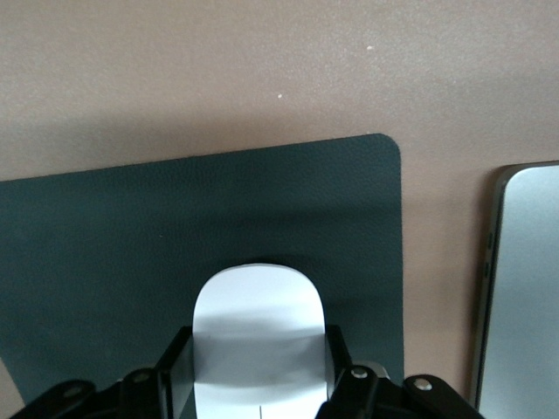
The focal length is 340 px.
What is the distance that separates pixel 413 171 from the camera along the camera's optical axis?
0.503ft

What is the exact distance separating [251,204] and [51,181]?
0.298ft

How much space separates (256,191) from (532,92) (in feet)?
0.41

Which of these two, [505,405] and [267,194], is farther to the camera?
[505,405]

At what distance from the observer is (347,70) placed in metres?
0.14

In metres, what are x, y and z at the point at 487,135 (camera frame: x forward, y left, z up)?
(0.149, -0.091, 0.034)

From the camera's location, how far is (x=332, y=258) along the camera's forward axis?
6.55 inches

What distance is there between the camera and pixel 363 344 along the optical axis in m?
0.18

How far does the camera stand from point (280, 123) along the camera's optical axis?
14.6 cm

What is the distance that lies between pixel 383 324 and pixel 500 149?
102 mm

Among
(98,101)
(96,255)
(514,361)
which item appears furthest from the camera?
(514,361)

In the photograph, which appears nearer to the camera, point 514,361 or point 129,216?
point 129,216

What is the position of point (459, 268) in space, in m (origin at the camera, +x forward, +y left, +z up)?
(0.170, -0.089, -0.028)

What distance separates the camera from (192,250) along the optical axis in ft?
0.54

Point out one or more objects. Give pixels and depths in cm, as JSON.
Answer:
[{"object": "black mat", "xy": [105, 227], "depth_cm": 15.9}, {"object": "white mouse", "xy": [258, 319], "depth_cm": 14.6}]

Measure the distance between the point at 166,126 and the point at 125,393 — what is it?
102mm

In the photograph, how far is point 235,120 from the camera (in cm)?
14.5

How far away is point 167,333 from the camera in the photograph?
0.586 ft
